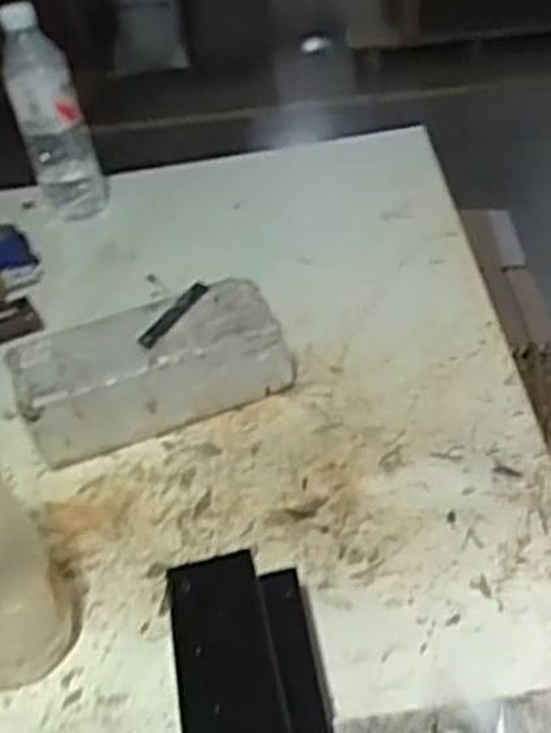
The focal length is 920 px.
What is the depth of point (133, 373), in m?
0.713
